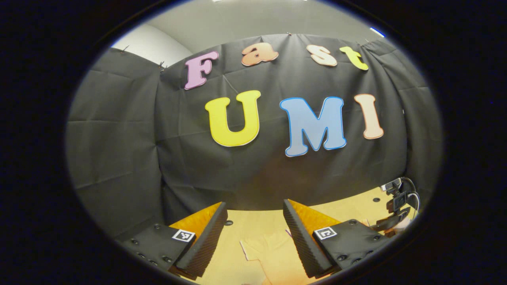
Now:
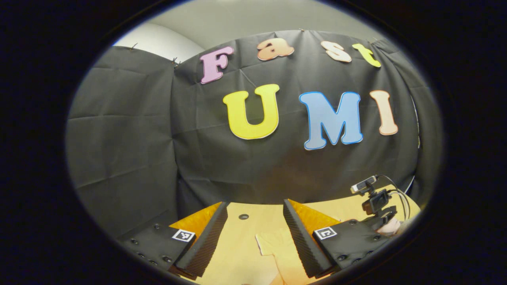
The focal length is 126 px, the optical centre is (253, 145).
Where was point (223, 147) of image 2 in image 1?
[204, 154]
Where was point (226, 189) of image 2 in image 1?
[209, 196]
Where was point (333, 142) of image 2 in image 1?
[315, 148]
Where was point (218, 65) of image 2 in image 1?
[202, 71]
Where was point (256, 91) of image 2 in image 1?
[237, 97]
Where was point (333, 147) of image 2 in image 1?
[315, 153]
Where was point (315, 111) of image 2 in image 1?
[295, 117]
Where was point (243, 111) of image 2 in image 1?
[224, 117]
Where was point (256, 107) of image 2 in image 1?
[237, 114]
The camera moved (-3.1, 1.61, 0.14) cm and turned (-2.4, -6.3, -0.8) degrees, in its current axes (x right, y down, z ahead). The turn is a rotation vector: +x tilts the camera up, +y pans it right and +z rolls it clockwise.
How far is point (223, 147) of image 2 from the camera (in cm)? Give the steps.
Match in image 1: (204, 154)
Lens distortion: small
With the camera's turn undone = (204, 154) rotated by (2.4, 6.3, 0.8) degrees = (219, 148)
Disparity in x = 219 − 223 = -4 px, too small to triangulate
Depth by eye ≈ 82.5 cm
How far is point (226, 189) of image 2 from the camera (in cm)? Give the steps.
Match in image 1: (209, 196)
Lens distortion: too large to triangulate
Depth by eye ≈ 83.0 cm
